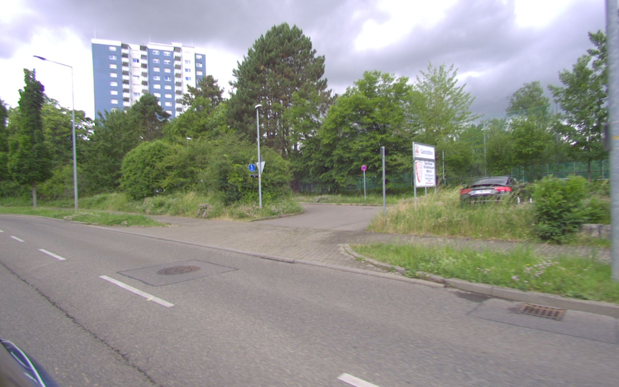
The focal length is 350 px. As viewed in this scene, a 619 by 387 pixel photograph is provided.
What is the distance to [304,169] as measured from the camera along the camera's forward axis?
3513 centimetres

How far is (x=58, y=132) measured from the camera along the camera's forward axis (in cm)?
4390

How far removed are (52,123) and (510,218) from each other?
5152 centimetres

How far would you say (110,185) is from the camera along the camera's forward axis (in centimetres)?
3839

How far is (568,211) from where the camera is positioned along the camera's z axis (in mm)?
8661

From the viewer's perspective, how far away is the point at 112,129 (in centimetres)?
3867

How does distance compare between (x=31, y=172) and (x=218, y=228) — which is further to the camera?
(x=31, y=172)

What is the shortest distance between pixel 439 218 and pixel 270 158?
44.4 ft

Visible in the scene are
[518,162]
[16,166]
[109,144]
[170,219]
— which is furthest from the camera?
[109,144]

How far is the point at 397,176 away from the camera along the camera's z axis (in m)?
28.7

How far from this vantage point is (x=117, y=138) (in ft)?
130

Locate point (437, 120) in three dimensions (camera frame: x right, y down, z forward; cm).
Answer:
(950, -527, 2596)

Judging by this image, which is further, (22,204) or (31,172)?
(22,204)

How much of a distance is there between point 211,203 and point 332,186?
13.5 metres

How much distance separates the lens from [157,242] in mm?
11882

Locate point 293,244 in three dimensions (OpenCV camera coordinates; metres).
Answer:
(-0.46, 1.48, 10.31)

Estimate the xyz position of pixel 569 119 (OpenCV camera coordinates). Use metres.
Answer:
(17.78, -4.94, 23.88)

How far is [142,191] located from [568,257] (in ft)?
94.9

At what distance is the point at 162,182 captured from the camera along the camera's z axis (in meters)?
26.3

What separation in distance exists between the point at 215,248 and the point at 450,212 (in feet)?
24.3

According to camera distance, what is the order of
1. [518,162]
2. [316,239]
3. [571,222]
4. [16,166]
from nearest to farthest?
1. [571,222]
2. [316,239]
3. [518,162]
4. [16,166]

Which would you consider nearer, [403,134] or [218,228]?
[218,228]

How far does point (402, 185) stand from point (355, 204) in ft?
14.2
